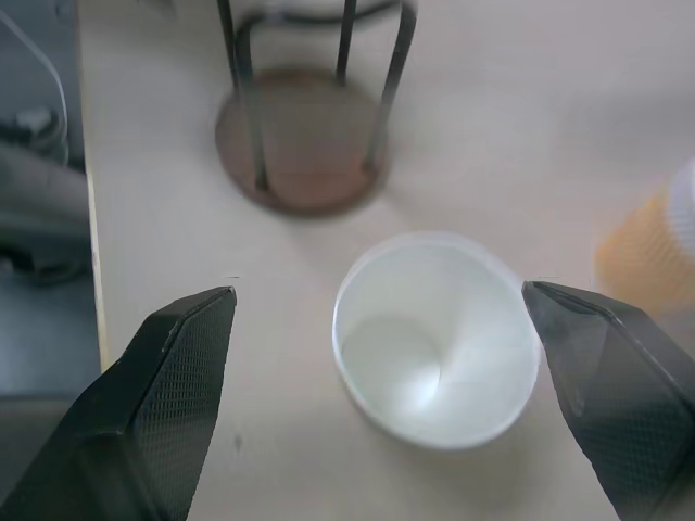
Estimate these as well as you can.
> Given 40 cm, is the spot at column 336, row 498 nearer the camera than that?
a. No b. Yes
b
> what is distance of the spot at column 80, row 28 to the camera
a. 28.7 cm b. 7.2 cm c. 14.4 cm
a
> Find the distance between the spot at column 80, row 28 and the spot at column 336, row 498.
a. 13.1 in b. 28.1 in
a
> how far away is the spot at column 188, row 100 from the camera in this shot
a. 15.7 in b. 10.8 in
b
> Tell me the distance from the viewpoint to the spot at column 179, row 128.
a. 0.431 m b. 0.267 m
b
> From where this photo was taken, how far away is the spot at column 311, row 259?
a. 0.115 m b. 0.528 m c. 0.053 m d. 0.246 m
d
